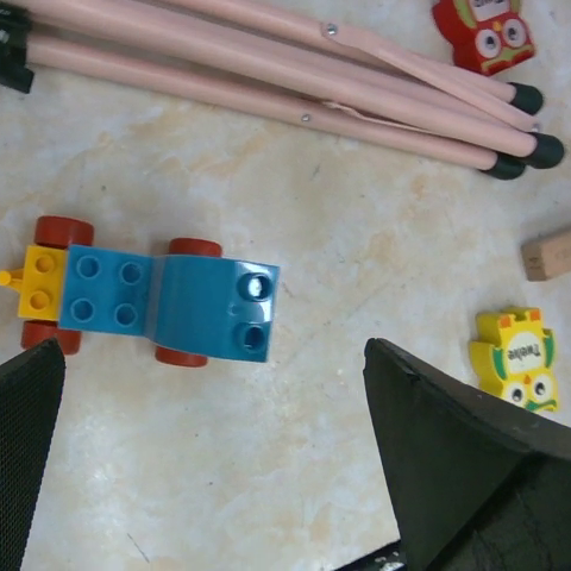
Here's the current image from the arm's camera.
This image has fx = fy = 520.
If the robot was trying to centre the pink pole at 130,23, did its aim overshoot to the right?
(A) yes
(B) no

A

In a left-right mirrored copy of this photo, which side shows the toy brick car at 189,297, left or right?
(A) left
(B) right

B

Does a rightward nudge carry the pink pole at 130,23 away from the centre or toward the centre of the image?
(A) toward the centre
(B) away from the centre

A

